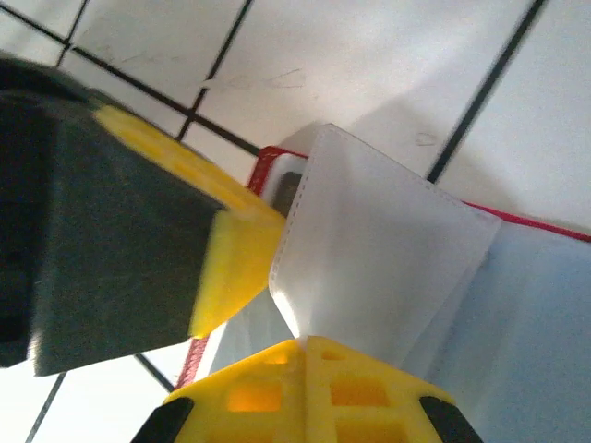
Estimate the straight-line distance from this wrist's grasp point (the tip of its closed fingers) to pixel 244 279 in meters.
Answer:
0.03

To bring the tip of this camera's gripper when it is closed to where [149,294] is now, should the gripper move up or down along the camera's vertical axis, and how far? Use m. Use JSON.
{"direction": "up", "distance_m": 0.019}

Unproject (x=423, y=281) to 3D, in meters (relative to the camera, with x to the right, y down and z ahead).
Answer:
(0.037, 0.016, 0.104)

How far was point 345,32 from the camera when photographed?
0.13 m

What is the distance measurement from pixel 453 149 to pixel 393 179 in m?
0.02

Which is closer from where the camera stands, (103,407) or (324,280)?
(324,280)

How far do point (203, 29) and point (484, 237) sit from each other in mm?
139

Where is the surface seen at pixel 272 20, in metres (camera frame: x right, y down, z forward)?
(-0.009, -0.081, 0.143)

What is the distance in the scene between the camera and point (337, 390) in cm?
7.0

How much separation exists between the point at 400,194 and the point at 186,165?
0.203ft

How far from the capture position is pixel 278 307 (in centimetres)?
11.9

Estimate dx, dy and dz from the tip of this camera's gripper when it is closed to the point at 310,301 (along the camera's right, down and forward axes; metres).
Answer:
(0.003, -0.010, 0.022)

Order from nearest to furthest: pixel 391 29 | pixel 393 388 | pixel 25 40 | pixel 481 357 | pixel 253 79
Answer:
pixel 393 388
pixel 481 357
pixel 391 29
pixel 253 79
pixel 25 40

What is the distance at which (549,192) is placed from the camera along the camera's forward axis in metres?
0.10

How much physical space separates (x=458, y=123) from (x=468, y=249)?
1.57 inches

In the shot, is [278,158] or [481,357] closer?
[481,357]

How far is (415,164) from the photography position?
0.12 metres

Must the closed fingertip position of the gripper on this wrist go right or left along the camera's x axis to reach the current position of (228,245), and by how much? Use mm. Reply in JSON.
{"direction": "left", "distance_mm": 17}

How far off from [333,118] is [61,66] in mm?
160

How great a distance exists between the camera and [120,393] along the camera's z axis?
15.7cm

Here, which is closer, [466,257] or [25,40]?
[466,257]

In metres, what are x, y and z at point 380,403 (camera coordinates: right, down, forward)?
(0.016, 0.034, 0.069)

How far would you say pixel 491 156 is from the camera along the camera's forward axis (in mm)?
108

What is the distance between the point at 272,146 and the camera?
13.7 cm

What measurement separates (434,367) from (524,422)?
2.3 cm

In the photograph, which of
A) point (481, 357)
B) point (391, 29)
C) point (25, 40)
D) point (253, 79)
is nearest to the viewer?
point (481, 357)

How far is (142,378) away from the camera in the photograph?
0.15 metres
